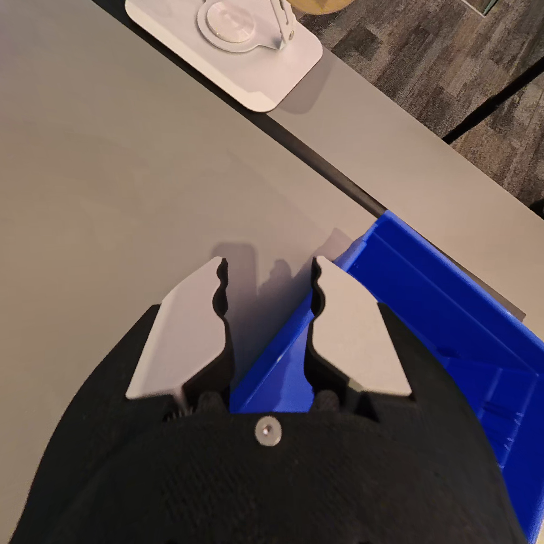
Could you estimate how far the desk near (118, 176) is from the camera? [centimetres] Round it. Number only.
25
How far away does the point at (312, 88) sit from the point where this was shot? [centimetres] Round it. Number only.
32
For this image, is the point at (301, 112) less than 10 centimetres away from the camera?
No.
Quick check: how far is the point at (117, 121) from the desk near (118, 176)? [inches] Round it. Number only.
3
